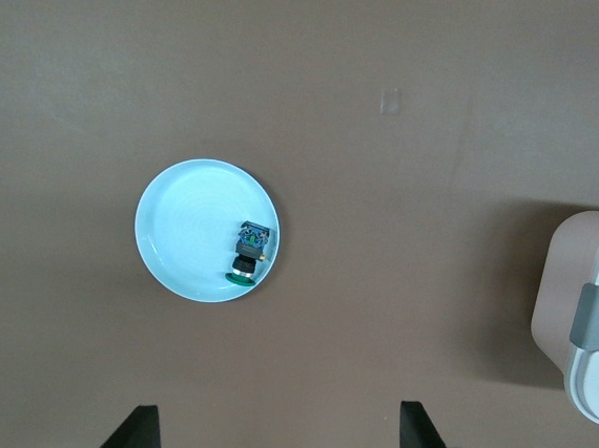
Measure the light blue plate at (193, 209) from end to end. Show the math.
Physical span ≈ 18.2 cm
Edge pixels: (136, 230), (279, 230)
Span in pixels = 279 - 136 = 143 px
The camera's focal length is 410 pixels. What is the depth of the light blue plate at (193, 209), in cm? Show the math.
Distance = focal length · physical span / span in pixels = 410 · 18.2 / 143 = 52.2 cm
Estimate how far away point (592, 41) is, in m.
0.469
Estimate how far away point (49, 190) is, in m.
0.524
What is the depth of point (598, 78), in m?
0.477
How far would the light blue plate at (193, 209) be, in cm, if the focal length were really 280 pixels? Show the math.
Distance = focal length · physical span / span in pixels = 280 · 18.2 / 143 = 35.6 cm
